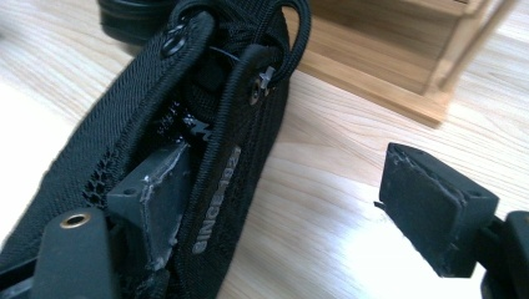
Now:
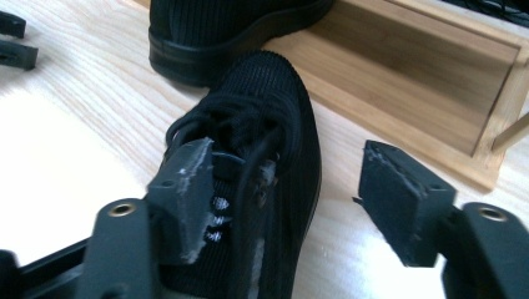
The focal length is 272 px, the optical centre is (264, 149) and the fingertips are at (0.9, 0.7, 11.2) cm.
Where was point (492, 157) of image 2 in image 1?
[440, 94]
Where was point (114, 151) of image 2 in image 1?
[66, 114]
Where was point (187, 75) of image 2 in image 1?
[138, 34]
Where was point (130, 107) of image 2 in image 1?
[84, 75]
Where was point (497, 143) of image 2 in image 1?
[444, 81]
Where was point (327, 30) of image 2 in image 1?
out of view
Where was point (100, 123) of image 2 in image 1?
[52, 91]
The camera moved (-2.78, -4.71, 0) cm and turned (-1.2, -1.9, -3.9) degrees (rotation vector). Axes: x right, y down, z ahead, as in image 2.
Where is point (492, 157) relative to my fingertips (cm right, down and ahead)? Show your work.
Match in image 1: (440, 94)
Lens distortion: small
Corrected for the turn = (440, 94) rotated by (1.2, 1.9, 3.9) degrees = (457, 99)
Disparity in y = 99 - 157 = -58 px
Pixels from centre = 99 - 149 = -50 px
Depth = (focal length × move down - pixels from centre × move ahead) / disparity = (272 × (-4.71) - (-50) × 0) / (-58) = (-1281.12 - 0) / (-58) = -1281.12 / (-58) = 22.1 cm
Right of the camera ≈ 18.7 cm
Down from the camera ≈ 0.7 cm
Offset = (right, down, depth) - fingertips = (18.7, 0.7, 22.1) - (0.9, 0.7, 11.2) = (17.8, 0.0, 10.9) cm
Between the fingers? no
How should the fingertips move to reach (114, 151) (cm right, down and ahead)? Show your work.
Match in image 1: (66, 114)
Lens distortion: small
Corrected for the turn = (66, 114) rotated by (1.2, 1.9, 3.9) degrees = (82, 96)
Disparity in y = 96 - 151 = -55 px
Pixels from centre = 96 - 149 = -53 px
Depth = (focal length × move down - pixels from centre × move ahead) / disparity = (272 × (-4.71) - (-53) × 0) / (-55) = (-1281.12 - 0) / (-55) = -1281.12 / (-55) = 23.3 cm
Right of the camera = (x - centre x) × depth / focal length = (114 - 264) × 23.3 / 272 = -12.8 cm
Down from the camera = (y - centre y) × depth / focal length = (151 - 149) × 23.3 / 272 = 0.2 cm
Offset = (right, down, depth) - fingertips = (-12.8, 0.2, 23.3) - (0.9, 0.7, 11.2) = (-13.7, -0.5, 12.1) cm
Between the fingers? no
